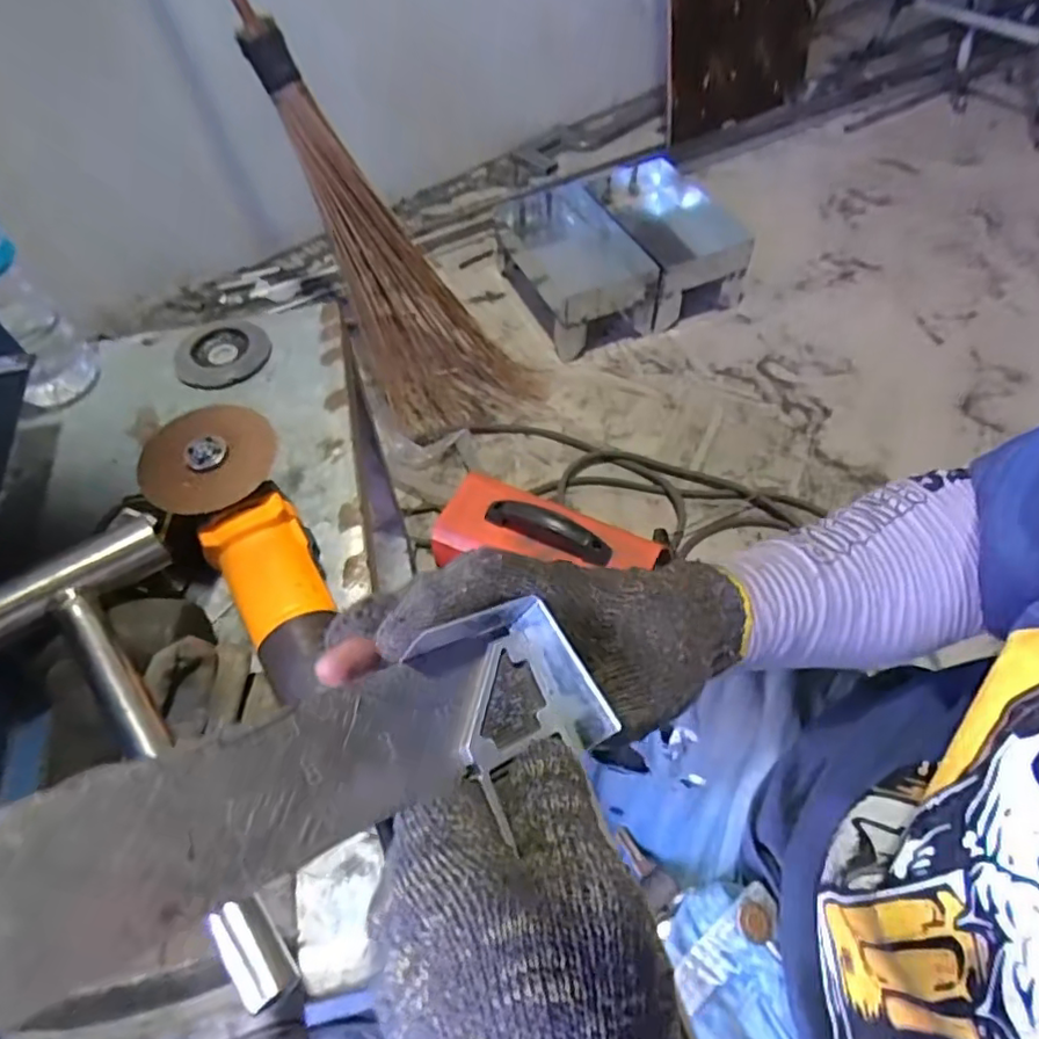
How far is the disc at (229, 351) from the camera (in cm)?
66.4
